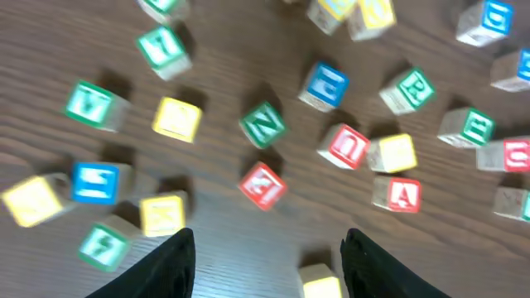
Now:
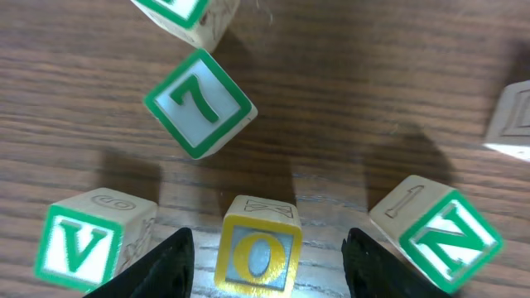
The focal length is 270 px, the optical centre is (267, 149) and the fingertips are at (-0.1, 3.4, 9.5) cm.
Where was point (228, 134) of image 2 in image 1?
[175, 62]
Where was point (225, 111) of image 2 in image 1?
[174, 52]
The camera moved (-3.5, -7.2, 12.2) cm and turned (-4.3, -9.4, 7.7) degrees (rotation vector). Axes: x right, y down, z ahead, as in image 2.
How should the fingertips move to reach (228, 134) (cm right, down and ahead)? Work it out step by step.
In image 1: (175, 62)
Lens distortion: small
With the camera's turn undone = (175, 62) rotated by (4.3, 9.4, -7.7) degrees = (209, 54)
Shift in y = 54 - 134 = -80 px
Pixels from centre = 54 - 149 = -95 px
Depth = (focal length * move down - pixels from centre * move ahead) / shift = (270 * (-7.2) - (-95) * 12.2) / (-80) = (-1944 - (-1159)) / (-80) = -785 / (-80) = 9.8 cm
Right of the camera = (x - centre x) * depth / focal length = (228 - 267) * 9.8 / 270 = -1.4 cm
Down from the camera = (y - centre y) * depth / focal length = (134 - 149) * 9.8 / 270 = -0.5 cm
From the fingertips = (right, down, depth) - fingertips = (-1.4, -0.5, 9.8) - (-0.1, 3.4, 9.5) = (-1.3, -3.9, 0.3) cm
Between the fingers? no
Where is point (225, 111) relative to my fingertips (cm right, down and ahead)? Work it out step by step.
In image 1: (174, 52)
Lens distortion: small
With the camera's turn undone = (174, 52) rotated by (4.3, 9.4, -7.7) degrees = (206, 44)
Shift in y = 44 - 111 = -67 px
Pixels from centre = 44 - 149 = -105 px
Depth = (focal length * move down - pixels from centre * move ahead) / shift = (270 * (-7.2) - (-105) * 12.2) / (-67) = (-1944 - (-1281)) / (-67) = -663 / (-67) = 9.9 cm
Right of the camera = (x - centre x) * depth / focal length = (225 - 267) * 9.9 / 270 = -1.5 cm
Down from the camera = (y - centre y) * depth / focal length = (111 - 149) * 9.9 / 270 = -1.4 cm
From the fingertips = (right, down, depth) - fingertips = (-1.5, -1.4, 9.9) - (-0.1, 3.4, 9.5) = (-1.4, -4.8, 0.4) cm
Between the fingers? no
